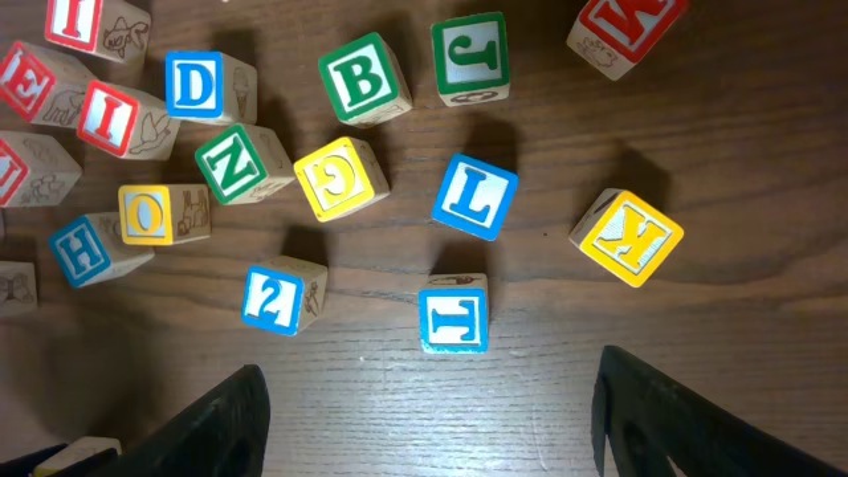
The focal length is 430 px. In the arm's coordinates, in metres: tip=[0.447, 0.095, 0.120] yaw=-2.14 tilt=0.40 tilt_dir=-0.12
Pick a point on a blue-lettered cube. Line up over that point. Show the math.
Blue-lettered cube: at (478, 186)
Spot straight below the gripper: (459, 300)
Gap right in the picture ≈ 0.009 m
Gap up in the picture ≈ 0.049 m
Picture right, in the arm's axes = (cos(yaw), sin(yaw)) = (cos(-2.14), sin(-2.14)) = (-0.539, -0.842)
Picture up, in the arm's axes = (-sin(yaw), cos(yaw)) = (0.842, -0.539)
Move = gap right × picture right + gap up × picture up = 0.009 × (-0.539, -0.842) + 0.049 × (0.842, -0.539) = (0.036, -0.034) m
Goal = tip + move = (0.447, 0.095) + (0.036, -0.034) = (0.483, 0.061) m
Length of the move = √(0.036² + (-0.034)²) = 0.050 m
Lined up before the move (within 0.02 m)? 0.050 ≥ 0.02, so no
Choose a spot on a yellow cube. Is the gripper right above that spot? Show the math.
Yellow cube: at (339, 174)
Spot straight below the gripper: (459, 300)
Gap right in the picture ≈ -0.054 m
Gap up in the picture ≈ 0.055 m
Picture right, in the arm's axes = (cos(yaw), sin(yaw)) = (cos(-2.14), sin(-2.14)) = (-0.539, -0.842)
Picture up, in the arm's axes = (-sin(yaw), cos(yaw)) = (0.842, -0.539)
Move = gap right × picture right + gap up × picture up = -0.054 × (-0.539, -0.842) + 0.055 × (0.842, -0.539) = (0.075, 0.016) m
Goal = tip + move = (0.447, 0.095) + (0.075, 0.016) = (0.522, 0.111) m
Length of the move = √(0.075² + 0.016²) = 0.077 m
Lined up (within 0.02 m)? 0.077 ≥ 0.02, so no
